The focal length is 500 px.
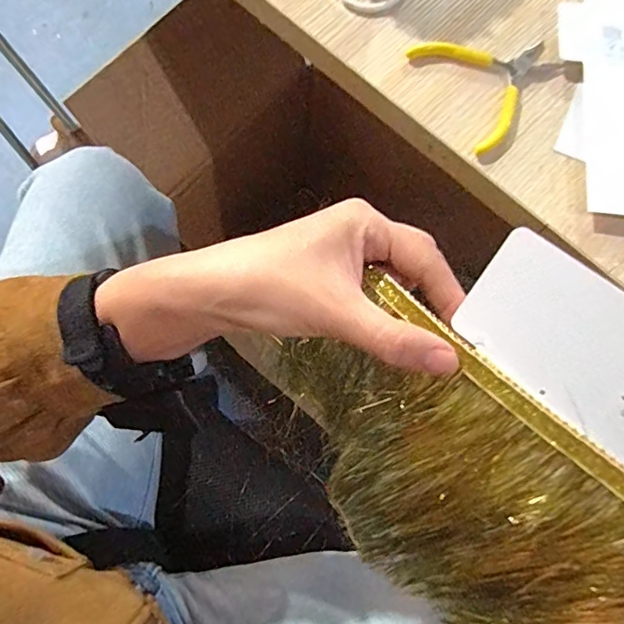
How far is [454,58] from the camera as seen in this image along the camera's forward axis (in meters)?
0.38

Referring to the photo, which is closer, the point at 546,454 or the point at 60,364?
the point at 546,454

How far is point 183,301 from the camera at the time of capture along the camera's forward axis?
0.789 feet

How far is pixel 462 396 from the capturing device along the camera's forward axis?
0.763ft

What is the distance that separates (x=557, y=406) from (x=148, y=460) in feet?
1.35

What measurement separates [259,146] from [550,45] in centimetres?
41.0

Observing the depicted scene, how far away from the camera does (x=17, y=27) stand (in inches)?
48.95

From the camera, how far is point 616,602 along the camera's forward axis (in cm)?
21.5

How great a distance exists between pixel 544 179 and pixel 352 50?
0.17 metres

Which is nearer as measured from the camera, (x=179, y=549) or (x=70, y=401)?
(x=70, y=401)

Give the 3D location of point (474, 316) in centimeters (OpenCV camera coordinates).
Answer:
(7.3, 0.2, 22.5)

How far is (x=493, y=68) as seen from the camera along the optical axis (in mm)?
383

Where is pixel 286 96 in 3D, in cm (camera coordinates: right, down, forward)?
(-3.5, -30.3, 70.3)

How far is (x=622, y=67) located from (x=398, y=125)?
17.1 cm

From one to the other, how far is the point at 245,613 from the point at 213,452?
16.6 cm

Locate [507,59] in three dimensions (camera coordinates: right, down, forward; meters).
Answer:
(0.151, -0.195, 0.386)

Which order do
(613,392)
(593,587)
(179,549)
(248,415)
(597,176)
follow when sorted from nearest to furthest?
(613,392)
(593,587)
(597,176)
(179,549)
(248,415)

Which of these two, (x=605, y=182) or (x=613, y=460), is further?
(x=605, y=182)

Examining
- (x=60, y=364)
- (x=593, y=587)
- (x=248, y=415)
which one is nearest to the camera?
(x=593, y=587)

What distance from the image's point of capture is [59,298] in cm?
26.9

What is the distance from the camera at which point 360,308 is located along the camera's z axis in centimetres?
22.8

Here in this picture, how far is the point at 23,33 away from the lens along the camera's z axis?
1.26 meters

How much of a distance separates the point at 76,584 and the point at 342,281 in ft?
0.62
